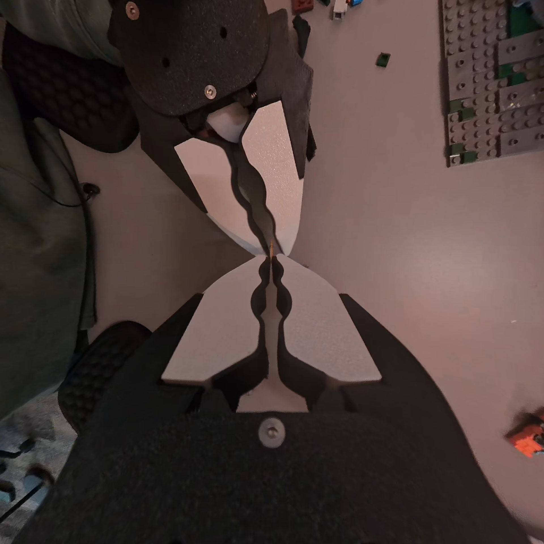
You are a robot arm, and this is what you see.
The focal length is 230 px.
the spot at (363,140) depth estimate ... 199 millimetres
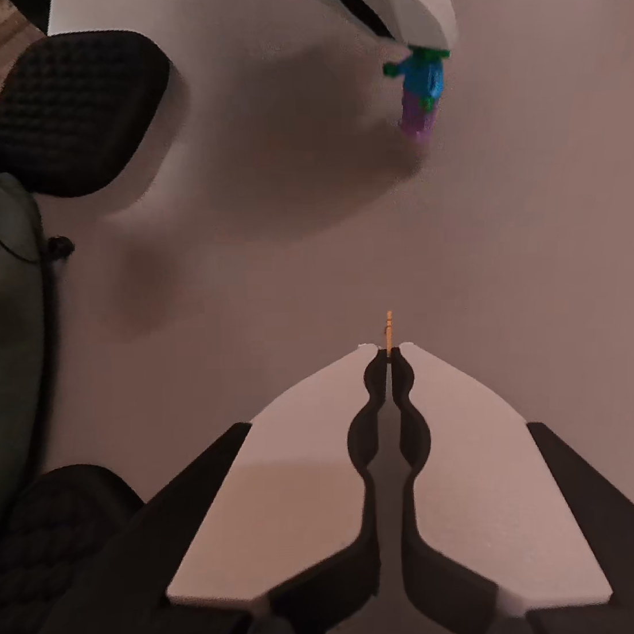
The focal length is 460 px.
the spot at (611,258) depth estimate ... 168 millimetres
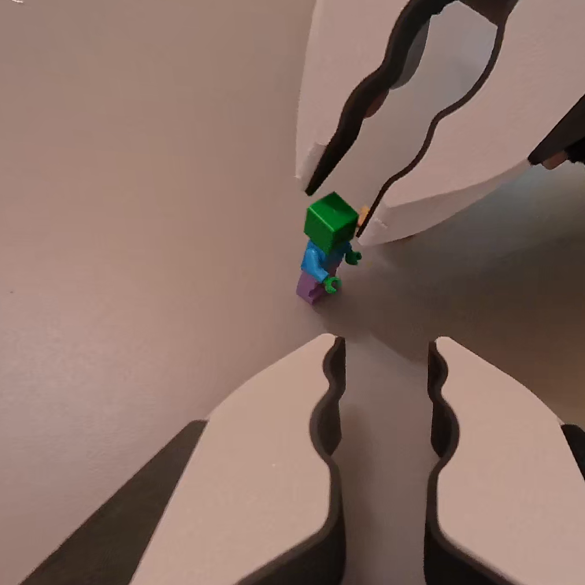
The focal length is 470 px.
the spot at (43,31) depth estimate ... 245 millimetres
